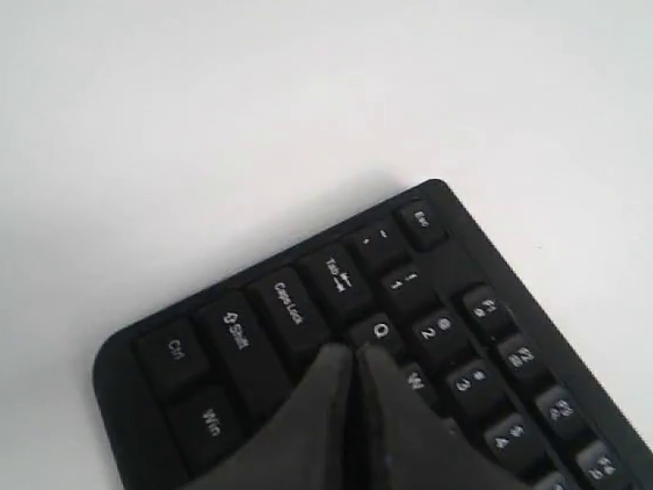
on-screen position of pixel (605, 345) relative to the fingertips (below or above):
above
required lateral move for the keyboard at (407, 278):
right
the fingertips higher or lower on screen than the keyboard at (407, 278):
lower
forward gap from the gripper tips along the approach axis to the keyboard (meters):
0.08
